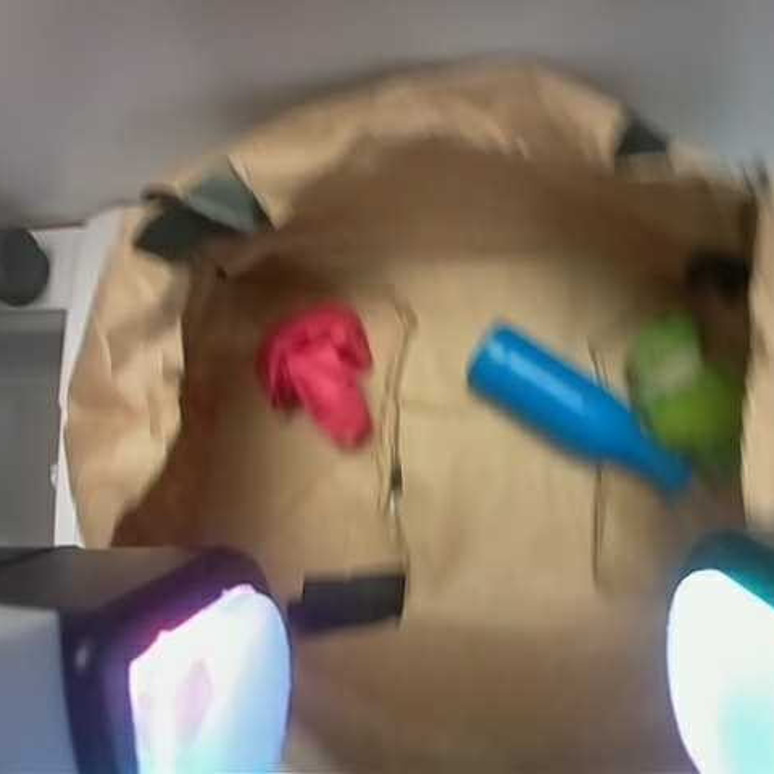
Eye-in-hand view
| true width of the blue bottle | 3.4 cm |
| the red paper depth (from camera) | 23.5 cm |
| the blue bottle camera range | 25.5 cm |
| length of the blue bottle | 12.1 cm |
